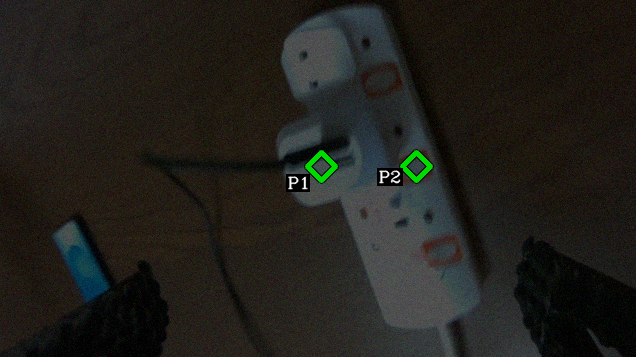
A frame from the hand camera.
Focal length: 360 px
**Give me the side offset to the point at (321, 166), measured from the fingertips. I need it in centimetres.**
0.4 centimeters left

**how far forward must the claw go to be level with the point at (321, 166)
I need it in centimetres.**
approximately 10.9 centimeters

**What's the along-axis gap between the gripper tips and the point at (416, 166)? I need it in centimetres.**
approximately 12.0 centimeters

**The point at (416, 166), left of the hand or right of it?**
right

